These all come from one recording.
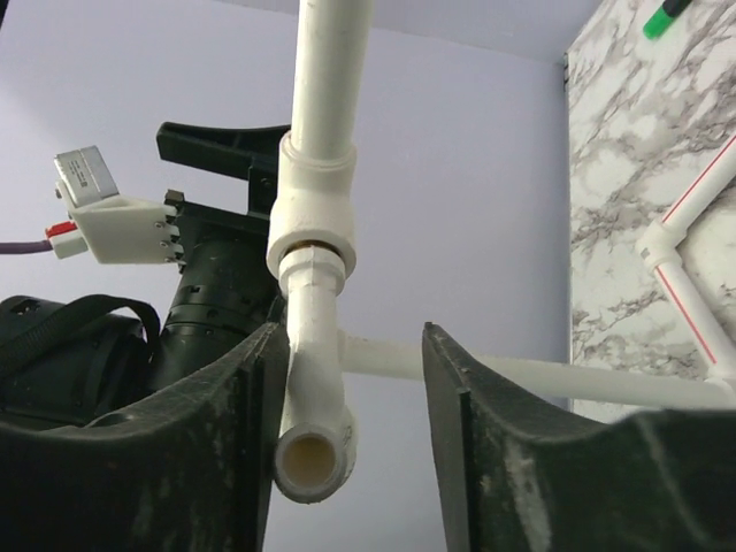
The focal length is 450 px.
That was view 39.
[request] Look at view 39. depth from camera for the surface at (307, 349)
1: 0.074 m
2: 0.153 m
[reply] 2
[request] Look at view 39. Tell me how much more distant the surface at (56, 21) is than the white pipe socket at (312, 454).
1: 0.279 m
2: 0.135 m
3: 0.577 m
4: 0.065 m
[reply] 3
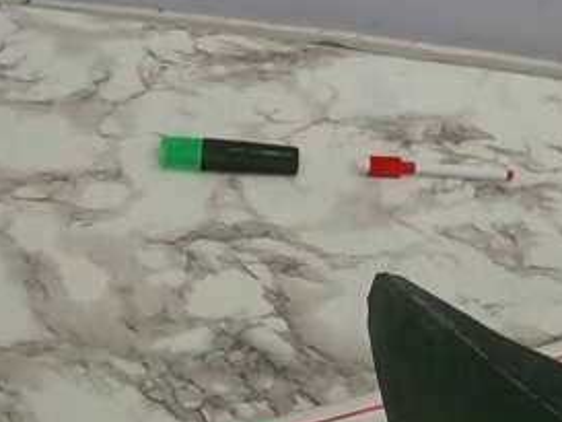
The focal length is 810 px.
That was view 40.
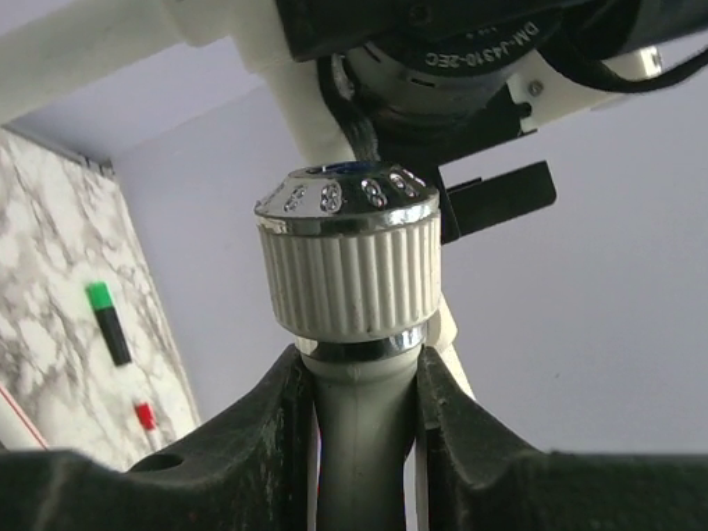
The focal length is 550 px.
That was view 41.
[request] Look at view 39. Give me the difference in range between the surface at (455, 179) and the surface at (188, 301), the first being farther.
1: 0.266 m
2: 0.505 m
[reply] 2
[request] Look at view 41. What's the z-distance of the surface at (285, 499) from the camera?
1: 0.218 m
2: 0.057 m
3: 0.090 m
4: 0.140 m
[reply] 3
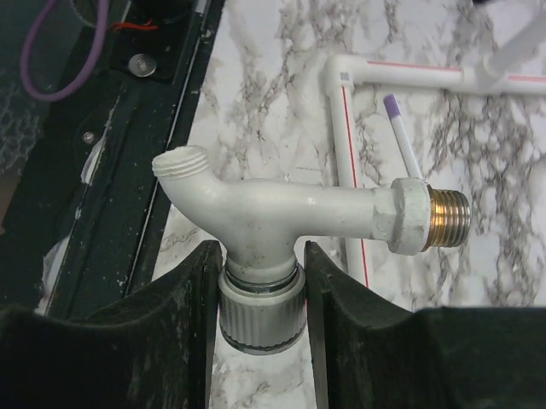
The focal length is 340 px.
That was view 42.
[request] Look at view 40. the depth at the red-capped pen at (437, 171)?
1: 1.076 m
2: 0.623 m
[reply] 2
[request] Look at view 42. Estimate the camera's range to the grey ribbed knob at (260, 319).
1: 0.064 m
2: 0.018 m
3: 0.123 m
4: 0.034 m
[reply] 3
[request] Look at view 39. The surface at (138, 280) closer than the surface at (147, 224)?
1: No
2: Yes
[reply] 1
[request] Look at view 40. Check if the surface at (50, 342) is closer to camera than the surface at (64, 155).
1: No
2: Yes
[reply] 2
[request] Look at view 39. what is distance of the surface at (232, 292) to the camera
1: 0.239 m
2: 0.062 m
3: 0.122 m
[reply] 1
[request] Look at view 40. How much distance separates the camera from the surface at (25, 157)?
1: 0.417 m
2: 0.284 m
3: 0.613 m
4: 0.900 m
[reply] 3
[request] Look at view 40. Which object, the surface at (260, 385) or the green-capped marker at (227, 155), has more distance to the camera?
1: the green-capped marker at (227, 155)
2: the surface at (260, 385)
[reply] 1
